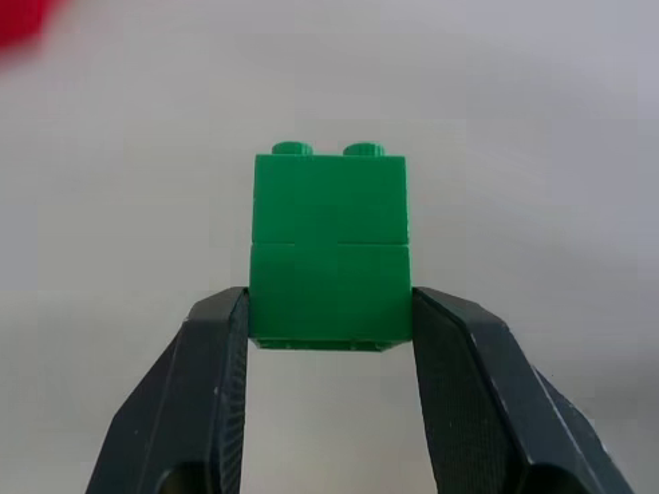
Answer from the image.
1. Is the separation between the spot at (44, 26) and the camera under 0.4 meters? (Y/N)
Y.
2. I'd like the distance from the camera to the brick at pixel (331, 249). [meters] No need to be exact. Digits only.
0.10
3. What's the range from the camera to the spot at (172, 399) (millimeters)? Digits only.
64
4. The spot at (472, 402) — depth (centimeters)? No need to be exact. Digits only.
7
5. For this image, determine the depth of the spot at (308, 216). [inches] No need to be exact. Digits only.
4
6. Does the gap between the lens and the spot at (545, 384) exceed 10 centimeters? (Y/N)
N.
